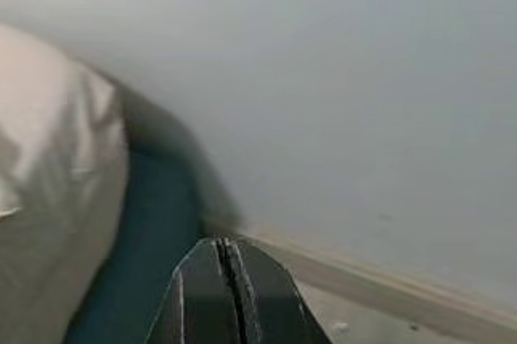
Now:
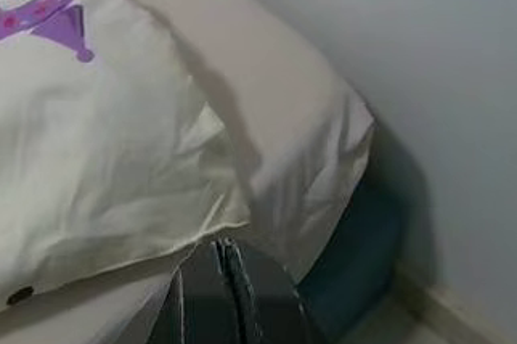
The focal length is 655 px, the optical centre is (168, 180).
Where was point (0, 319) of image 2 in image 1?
out of view
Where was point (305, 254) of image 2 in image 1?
[99, 226]
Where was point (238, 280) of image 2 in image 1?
on the gripper
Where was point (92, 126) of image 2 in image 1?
out of view
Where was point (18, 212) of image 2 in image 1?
out of view
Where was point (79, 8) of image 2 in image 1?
out of view
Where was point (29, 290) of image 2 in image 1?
out of view
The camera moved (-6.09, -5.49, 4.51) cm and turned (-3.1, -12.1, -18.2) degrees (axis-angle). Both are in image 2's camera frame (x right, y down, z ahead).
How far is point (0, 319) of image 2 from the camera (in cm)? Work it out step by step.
In image 1: out of view, so can't triangulate
Depth by eye ≈ 44.0 cm
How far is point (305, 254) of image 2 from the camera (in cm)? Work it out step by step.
In image 1: (99, 226)
Lens distortion: small
Corrected for the turn = (99, 226) rotated by (3.1, 12.1, 18.2) degrees = (230, 189)
Parallax in x = 230 - 305 = -75 px
Pixels from centre = 230 - 168 = 62 px
Depth = (focal length × move right - pixels from centre × move ahead) / parallax = (655 × (-6.09) - 62 × 4.51) / (-75) = (-3988.95 - 279.62) / (-75) = -4268.57 / (-75) = 56.9 cm
